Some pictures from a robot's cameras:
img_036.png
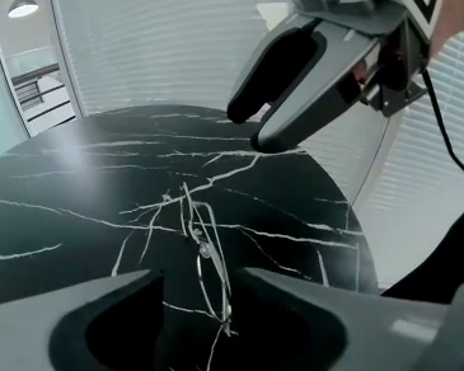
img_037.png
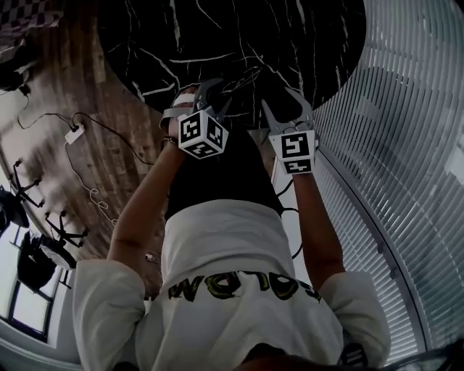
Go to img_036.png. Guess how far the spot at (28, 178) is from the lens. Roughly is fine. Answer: That's 23 cm.
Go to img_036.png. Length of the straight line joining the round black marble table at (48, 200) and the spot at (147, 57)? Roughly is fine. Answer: Roughly 50 cm.
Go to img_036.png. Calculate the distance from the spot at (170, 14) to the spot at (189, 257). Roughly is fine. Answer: That's roughly 59 cm.
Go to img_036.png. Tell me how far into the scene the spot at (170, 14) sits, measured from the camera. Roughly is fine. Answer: Around 39 cm.
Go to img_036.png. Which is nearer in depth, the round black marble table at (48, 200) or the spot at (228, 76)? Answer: The round black marble table at (48, 200) is nearer the lens.
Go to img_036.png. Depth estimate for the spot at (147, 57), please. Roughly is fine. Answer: Close to 48 cm.
